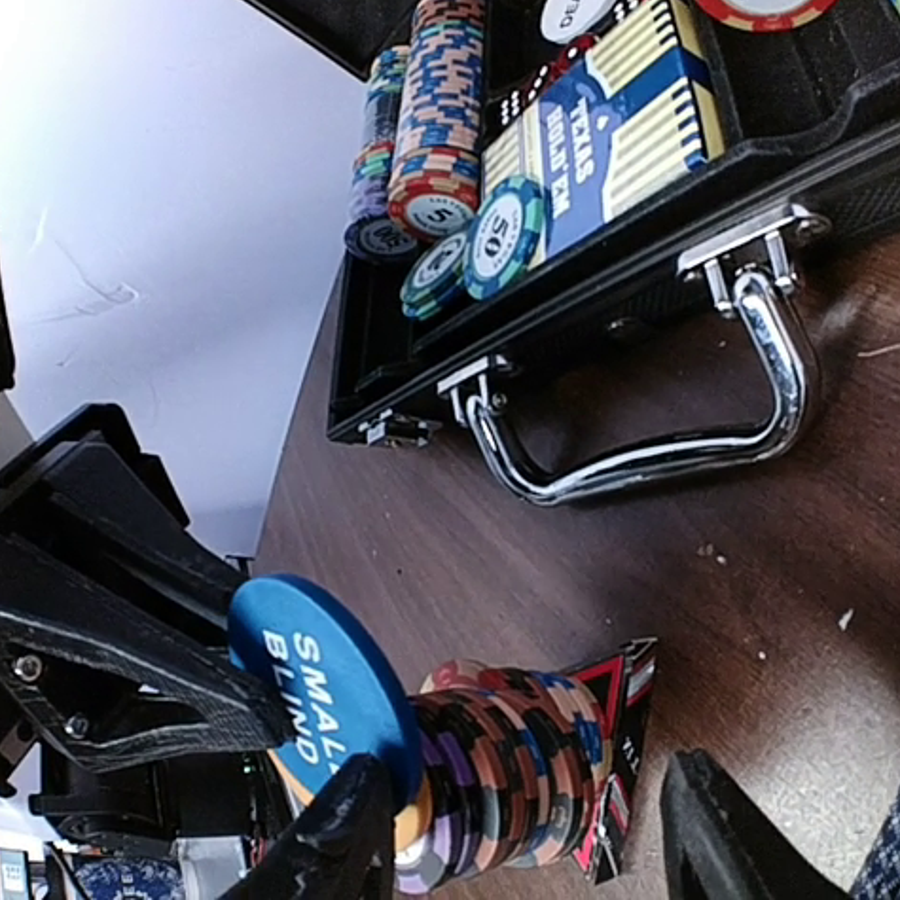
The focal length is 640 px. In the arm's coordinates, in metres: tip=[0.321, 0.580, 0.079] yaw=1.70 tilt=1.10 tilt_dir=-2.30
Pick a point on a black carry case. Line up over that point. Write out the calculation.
Black carry case: pixel (861, 133)
Going straight down, the gripper lands at: (743, 737)
Error right in the picture ≈ 0.064 m
Error up in the picture ≈ 0.100 m
Picture right, in the arm's axes = (cos(yaw), sin(yaw)) = (cos(1.70), sin(1.70)) = (-0.129, 0.992)
Picture up, in the arm's axes = (-sin(yaw), cos(yaw)) = (-0.992, -0.129)
Move = error right · picture right + error up · picture up = 0.064 · (-0.129, 0.992) + 0.100 · (-0.992, -0.129) = (-0.107, 0.051) m
Goal = tip + move = (0.321, 0.580) + (-0.107, 0.051) = (0.214, 0.631) m
Distance to move = √((-0.107)² + 0.051²) = 0.119 m
Lined up before moving (within 0.02 m)? 0.119 ≥ 0.02, so no
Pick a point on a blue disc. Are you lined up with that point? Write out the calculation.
Blue disc: pixel (292, 635)
Going straight down, the gripper lands at: (743, 737)
Error right in the picture ≈ -0.019 m
Error up in the picture ≈ 0.024 m
Picture right, in the arm's axes = (cos(yaw), sin(yaw)) = (cos(1.70), sin(1.70)) = (-0.129, 0.992)
Picture up, in the arm's axes = (-sin(yaw), cos(yaw)) = (-0.992, -0.129)
Move = error right · picture right + error up · picture up = -0.019 · (-0.129, 0.992) + 0.024 · (-0.992, -0.129) = (-0.021, -0.022) m
Goal = tip + move = (0.321, 0.580) + (-0.021, -0.022) = (0.300, 0.558) m
Distance to move = √((-0.021)² + (-0.022)²) = 0.030 m
Lined up (within 0.02 m)? 0.030 ≥ 0.02, so no
